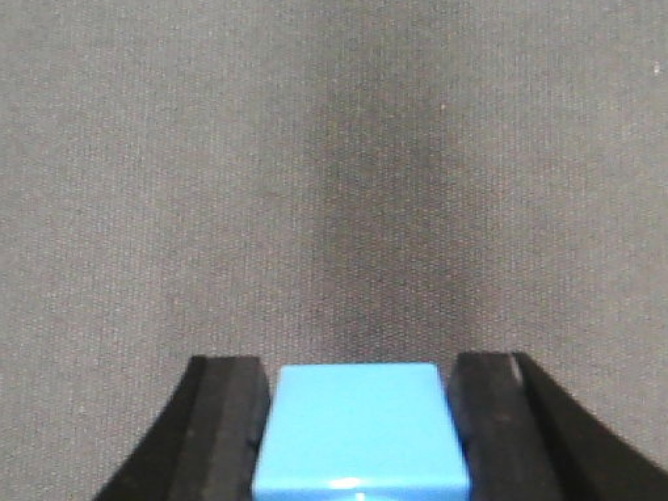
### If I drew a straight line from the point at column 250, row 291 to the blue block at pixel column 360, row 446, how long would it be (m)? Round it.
0.18 m

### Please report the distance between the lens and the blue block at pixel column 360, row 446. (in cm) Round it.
9 cm

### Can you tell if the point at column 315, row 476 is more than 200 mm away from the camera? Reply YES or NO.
NO

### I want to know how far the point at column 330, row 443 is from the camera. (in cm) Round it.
9 cm

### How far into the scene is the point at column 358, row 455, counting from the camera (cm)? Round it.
9 cm

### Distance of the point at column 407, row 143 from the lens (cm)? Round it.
26 cm

